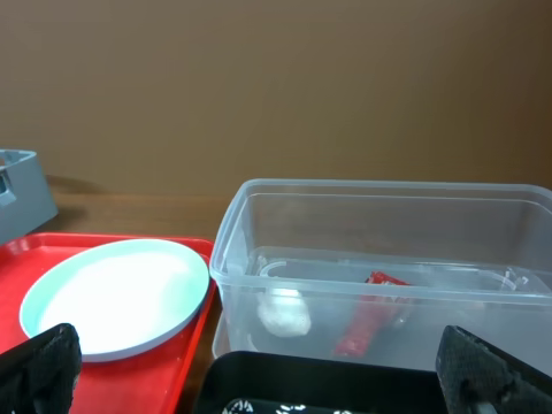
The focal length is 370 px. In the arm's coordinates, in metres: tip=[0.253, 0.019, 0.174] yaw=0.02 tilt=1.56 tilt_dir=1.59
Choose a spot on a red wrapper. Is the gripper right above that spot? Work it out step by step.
Red wrapper: at (375, 315)
Where the gripper would land: below the image
Gap right in the image ≈ 0.079 m
Gap up in the image ≈ 0.133 m
Image right, in the arm's axes = (cos(yaw), sin(yaw)) = (cos(0.02), sin(0.02)) = (1.000, 0.020)
Image up, in the arm's axes = (-sin(yaw), cos(yaw)) = (-0.020, 1.000)
Move = gap right * image right + gap up * image up = 0.079 * (1.000, 0.020) + 0.133 * (-0.020, 1.000) = (0.076, 0.135) m
New position = tip + move = (0.253, 0.019) + (0.076, 0.135) = (0.329, 0.154) m
Length of the move = sqrt(0.076^2 + 0.135^2) = 0.155 m
Lined up (within 0.02 m)? 0.155 >= 0.02, so no
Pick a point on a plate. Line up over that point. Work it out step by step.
Plate: at (125, 291)
Where the gripper would land: below the image
Gap right in the image ≈ -0.149 m
Gap up in the image ≈ 0.250 m
Image right, in the arm's axes = (cos(yaw), sin(yaw)) = (cos(0.02), sin(0.02)) = (1.000, 0.020)
Image up, in the arm's axes = (-sin(yaw), cos(yaw)) = (-0.020, 1.000)
Move = gap right * image right + gap up * image up = -0.149 * (1.000, 0.020) + 0.250 * (-0.020, 1.000) = (-0.154, 0.247) m
New position = tip + move = (0.253, 0.019) + (-0.154, 0.247) = (0.099, 0.266) m
Length of the move = sqrt((-0.154)^2 + 0.247^2) = 0.291 m
Already lined up (within 0.02 m)? 0.291 >= 0.02, so no
